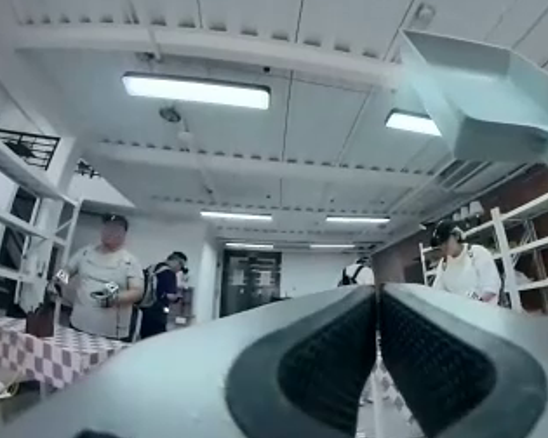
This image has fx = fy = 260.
[request] Say the depth of the surface at (155, 254).
[reply] 6.07 m
[request] Say the depth of the surface at (475, 35).
[reply] 1.27 m
[request] Say the depth of the surface at (171, 242).
[reply] 6.11 m
[request] Say the depth of the surface at (284, 103).
[reply] 2.51 m
[request] Say the depth of the surface at (369, 14).
[reply] 1.39 m
[request] Say the depth of the surface at (534, 270).
[reply] 2.33 m
